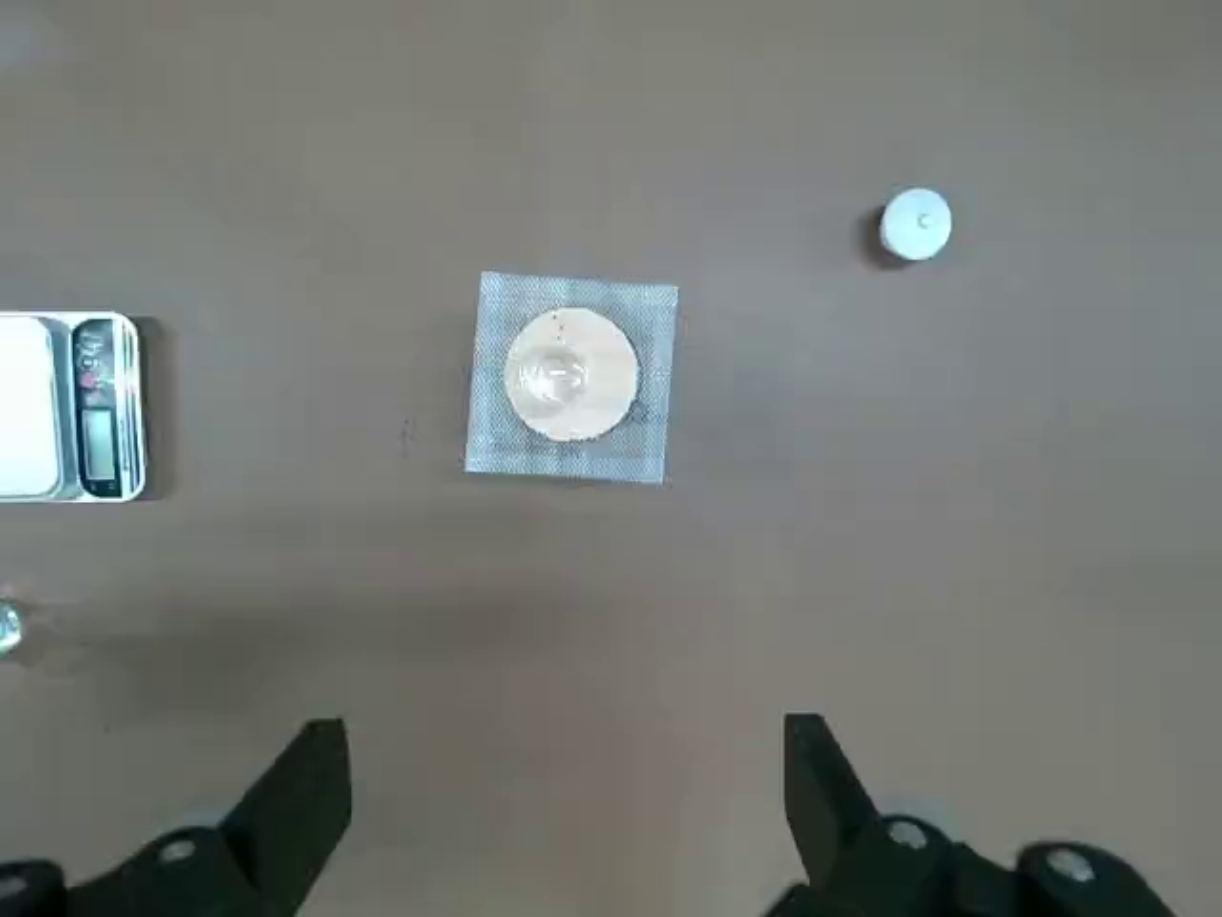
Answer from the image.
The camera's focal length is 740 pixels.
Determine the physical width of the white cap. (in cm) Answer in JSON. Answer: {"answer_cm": 5.4}
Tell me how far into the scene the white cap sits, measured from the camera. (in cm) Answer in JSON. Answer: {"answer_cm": 54.6}
